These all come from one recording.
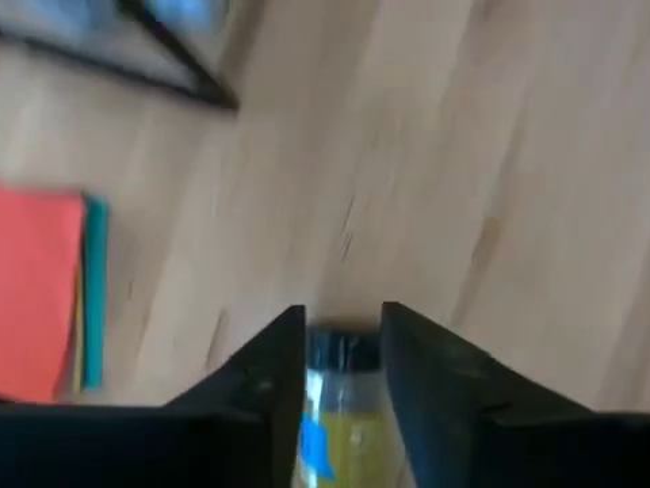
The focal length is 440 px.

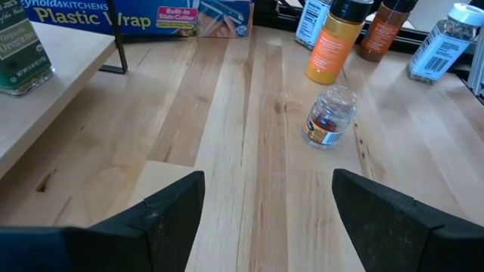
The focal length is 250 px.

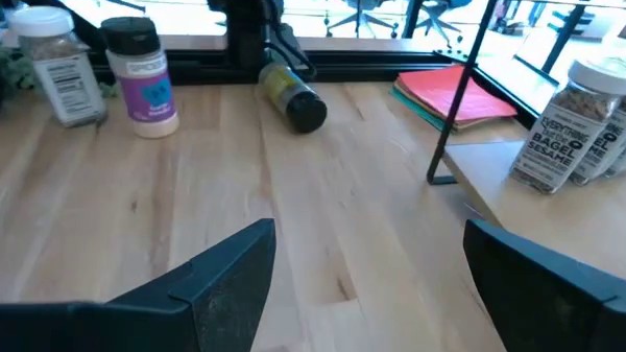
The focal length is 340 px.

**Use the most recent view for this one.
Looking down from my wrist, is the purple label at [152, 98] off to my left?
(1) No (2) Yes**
(2)

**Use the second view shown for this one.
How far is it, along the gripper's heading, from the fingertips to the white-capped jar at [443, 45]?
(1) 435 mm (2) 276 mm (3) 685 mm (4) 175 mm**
(2)

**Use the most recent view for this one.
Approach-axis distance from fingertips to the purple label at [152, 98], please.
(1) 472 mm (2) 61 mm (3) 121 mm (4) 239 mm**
(4)

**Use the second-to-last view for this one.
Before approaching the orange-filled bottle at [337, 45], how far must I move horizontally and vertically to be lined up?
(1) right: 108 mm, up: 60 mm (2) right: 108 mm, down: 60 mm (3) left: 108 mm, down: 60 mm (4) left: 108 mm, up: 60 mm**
(1)

